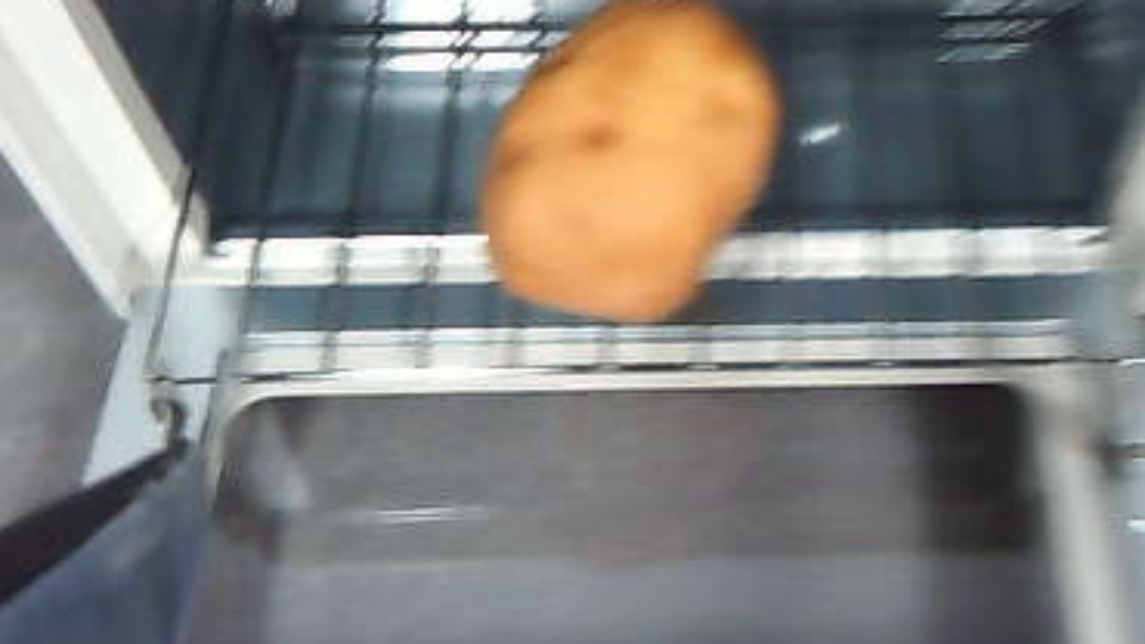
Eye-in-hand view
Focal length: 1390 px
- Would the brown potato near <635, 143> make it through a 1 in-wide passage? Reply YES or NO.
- NO
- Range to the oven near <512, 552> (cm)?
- 40 cm
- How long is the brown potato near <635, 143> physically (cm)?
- 8 cm
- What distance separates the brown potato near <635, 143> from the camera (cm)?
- 31 cm
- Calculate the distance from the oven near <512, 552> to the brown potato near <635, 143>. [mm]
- 144 mm
